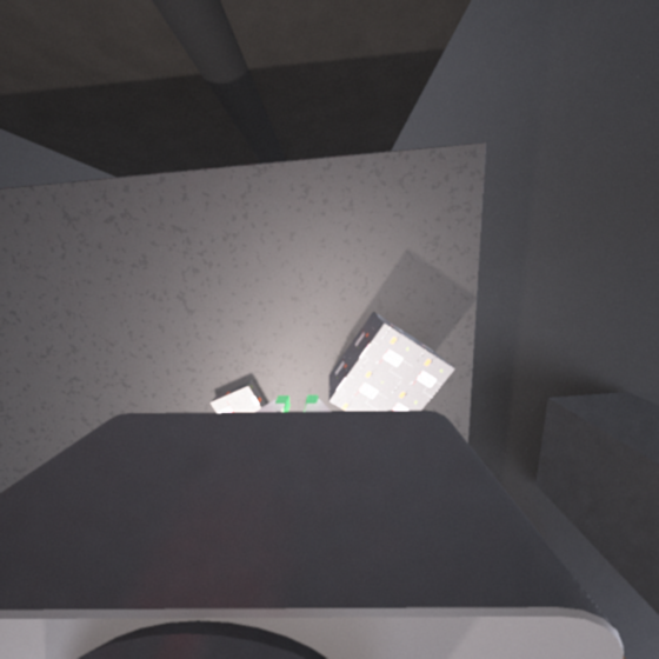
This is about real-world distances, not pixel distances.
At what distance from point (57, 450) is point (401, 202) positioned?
724mm

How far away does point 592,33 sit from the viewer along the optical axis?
89.9 centimetres

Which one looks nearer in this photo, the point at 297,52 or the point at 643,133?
the point at 297,52

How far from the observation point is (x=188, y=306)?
1.279 feet

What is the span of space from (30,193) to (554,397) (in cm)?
186.7

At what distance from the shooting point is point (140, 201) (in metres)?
0.353

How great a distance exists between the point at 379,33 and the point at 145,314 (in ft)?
1.906

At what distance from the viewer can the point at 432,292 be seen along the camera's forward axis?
1.260 ft

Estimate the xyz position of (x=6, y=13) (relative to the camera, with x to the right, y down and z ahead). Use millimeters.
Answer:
(-420, -410, 325)

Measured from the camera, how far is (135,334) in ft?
1.316

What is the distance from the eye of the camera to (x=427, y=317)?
393mm

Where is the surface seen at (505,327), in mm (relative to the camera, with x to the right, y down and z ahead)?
(819, -8, 1166)

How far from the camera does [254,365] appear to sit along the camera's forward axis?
16.28 inches

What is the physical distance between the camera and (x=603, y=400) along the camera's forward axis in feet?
3.899

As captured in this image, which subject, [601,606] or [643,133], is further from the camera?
[601,606]

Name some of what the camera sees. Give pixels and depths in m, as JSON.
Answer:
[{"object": "box", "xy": [386, 371], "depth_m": 0.324}]

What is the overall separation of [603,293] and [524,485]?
1.067 meters
